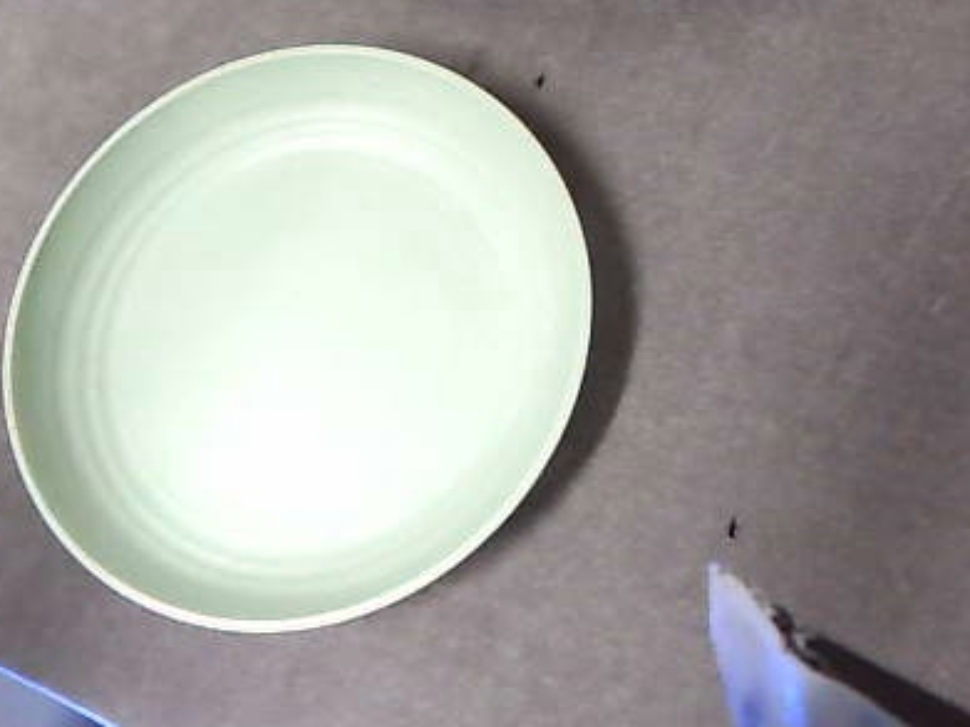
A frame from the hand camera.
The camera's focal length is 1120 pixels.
left or right for the plate at [301, 323]
Answer:
left
Need depth of the plate at [301, 323] from the camera. I need it in m.
Answer:
about 0.379 metres
